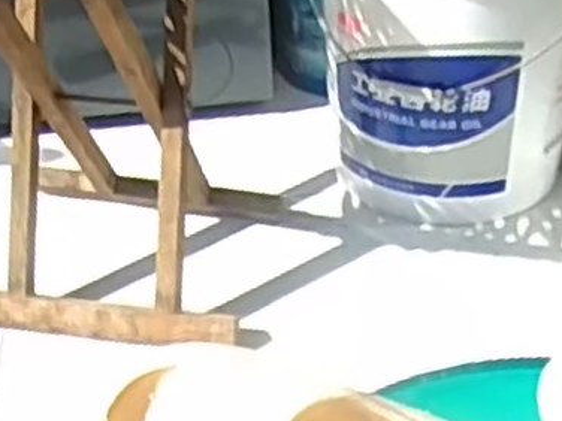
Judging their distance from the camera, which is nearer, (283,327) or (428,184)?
(283,327)

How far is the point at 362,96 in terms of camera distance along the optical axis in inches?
47.60

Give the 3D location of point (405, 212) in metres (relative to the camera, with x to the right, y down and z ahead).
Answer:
(0.141, 0.002, 1.244)

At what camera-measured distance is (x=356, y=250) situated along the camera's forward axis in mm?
1219

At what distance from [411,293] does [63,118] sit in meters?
0.407

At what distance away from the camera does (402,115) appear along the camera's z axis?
1.167 m

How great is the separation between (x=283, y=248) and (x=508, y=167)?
0.859ft

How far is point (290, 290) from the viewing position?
1.150 m

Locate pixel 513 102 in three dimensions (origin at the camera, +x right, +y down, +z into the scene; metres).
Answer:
(0.239, -0.113, 1.135)

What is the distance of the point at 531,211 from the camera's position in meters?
1.249

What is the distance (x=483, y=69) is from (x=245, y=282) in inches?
13.25

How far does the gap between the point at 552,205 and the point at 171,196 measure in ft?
1.509

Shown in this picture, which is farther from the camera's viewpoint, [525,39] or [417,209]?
[417,209]

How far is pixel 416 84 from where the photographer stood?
1.159m

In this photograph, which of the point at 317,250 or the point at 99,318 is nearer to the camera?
the point at 99,318

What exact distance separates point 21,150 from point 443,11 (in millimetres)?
449

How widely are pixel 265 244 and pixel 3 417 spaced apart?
365 millimetres

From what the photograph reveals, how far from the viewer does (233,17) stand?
5.237ft

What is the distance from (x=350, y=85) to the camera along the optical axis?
1.194m

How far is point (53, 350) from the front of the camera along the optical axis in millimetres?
1074

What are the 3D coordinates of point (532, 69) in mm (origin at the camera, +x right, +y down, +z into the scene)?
(261, -148, 1145)
